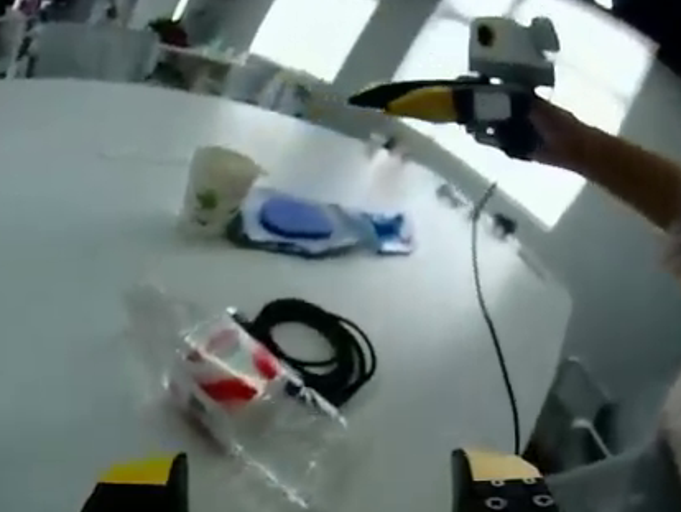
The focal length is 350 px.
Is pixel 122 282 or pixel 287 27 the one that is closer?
pixel 122 282

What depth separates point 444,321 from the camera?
0.465 meters

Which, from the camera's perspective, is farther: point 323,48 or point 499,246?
point 323,48

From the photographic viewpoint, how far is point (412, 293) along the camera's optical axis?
485mm

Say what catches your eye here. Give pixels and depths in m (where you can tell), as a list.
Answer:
- blue-and-white packet [321, 223]: 0.481 m
- crumpled clear plastic wrapper [229, 395]
- paper cup [216, 190]: 0.320 m
- coiled black cable [308, 351]

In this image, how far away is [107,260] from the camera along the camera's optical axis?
24.9 centimetres

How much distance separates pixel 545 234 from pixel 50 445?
2.477 meters

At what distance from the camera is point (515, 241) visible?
5.520 ft

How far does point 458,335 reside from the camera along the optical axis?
456 millimetres

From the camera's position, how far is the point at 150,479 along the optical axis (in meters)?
0.072

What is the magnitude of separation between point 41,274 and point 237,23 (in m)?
5.236

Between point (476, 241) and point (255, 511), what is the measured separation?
3.363 ft

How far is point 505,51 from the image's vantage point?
238 millimetres

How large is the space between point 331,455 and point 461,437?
5.98 inches

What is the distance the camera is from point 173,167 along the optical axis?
0.453 m

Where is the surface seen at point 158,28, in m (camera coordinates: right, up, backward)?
(-1.646, 2.286, -2.517)

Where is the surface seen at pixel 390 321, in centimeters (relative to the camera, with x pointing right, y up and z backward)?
(5.8, -7.4, -39.4)

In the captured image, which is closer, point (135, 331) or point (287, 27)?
point (135, 331)
